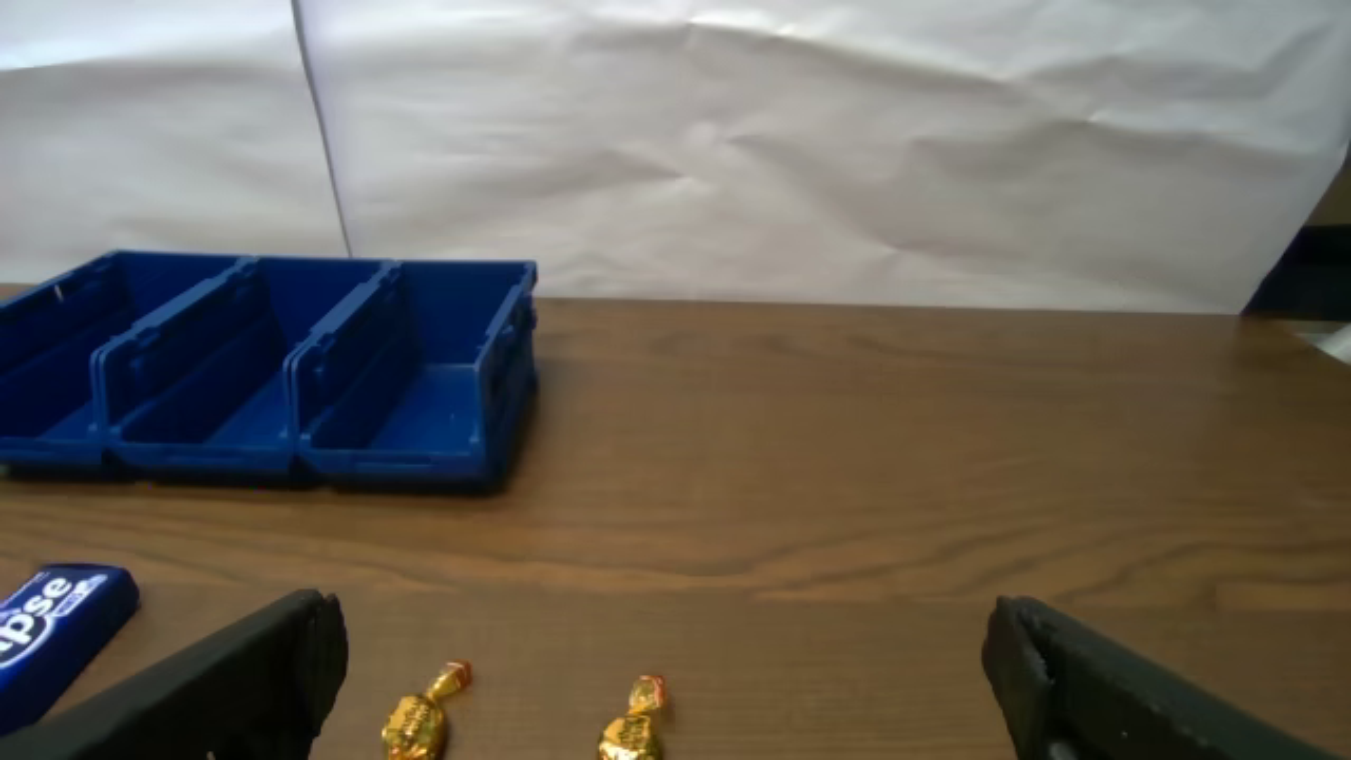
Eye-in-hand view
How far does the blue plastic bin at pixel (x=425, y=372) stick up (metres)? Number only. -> 0.082
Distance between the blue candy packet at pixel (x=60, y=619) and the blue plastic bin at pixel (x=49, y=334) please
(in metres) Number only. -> 0.229
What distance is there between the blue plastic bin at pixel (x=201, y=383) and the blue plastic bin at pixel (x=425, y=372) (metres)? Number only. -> 0.133
